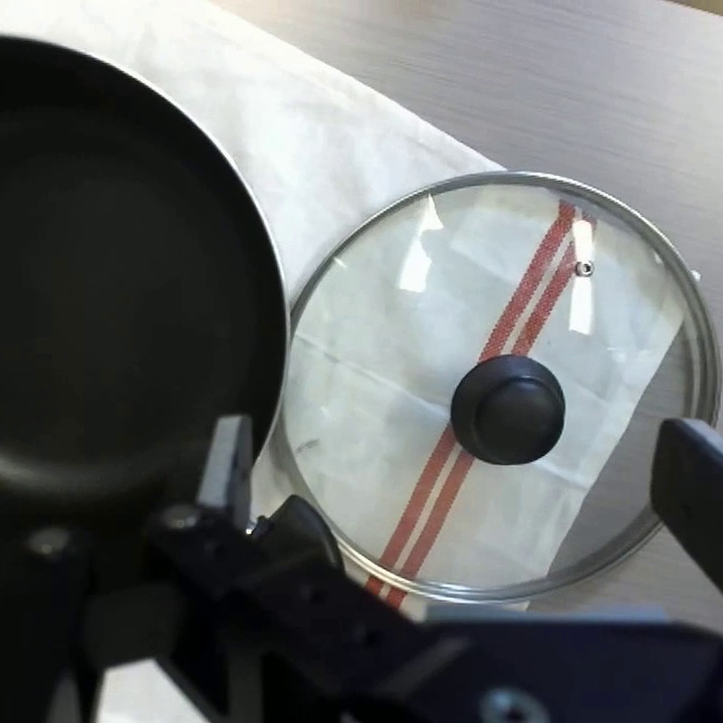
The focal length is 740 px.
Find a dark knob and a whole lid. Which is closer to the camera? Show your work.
Dark knob: pixel (507, 398), depth ≈ 36.5 cm
Whole lid: pixel (503, 337), depth ≈ 41.6 cm
Compare the depths: 36.5 < 41.6
Closer: dark knob
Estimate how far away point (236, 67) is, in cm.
38.8
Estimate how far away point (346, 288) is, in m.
0.413
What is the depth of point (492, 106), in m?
0.393
